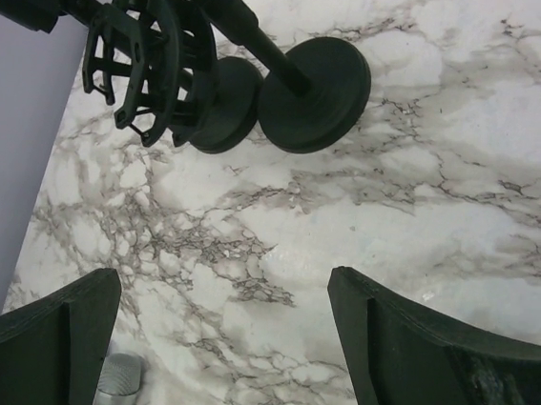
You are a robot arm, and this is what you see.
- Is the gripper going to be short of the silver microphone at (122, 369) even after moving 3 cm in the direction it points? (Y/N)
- Y.
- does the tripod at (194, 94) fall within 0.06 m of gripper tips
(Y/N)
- N.
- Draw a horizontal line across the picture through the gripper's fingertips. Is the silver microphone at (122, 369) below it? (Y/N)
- Y.
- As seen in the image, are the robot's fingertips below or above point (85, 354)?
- Above.
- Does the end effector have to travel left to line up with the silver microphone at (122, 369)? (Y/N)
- Y.
